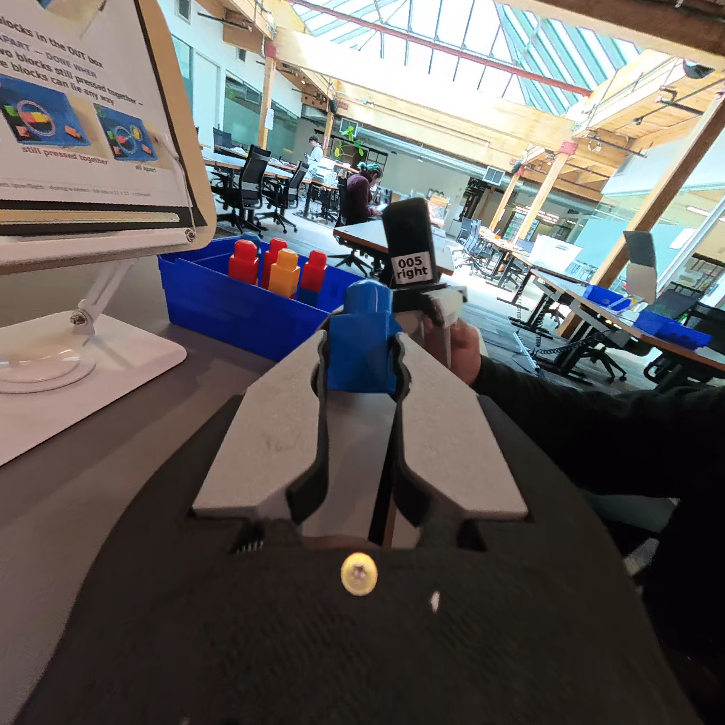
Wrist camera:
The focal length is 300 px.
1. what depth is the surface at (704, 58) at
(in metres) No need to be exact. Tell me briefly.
About 2.89 m from the camera.
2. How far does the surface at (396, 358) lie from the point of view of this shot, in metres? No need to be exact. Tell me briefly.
Maybe 0.13 m.
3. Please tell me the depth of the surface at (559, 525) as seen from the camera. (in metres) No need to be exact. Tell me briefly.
Around 0.06 m.
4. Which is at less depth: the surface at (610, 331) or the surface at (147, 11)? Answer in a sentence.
The surface at (147, 11) is closer.
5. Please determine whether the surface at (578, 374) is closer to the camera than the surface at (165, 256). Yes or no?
no
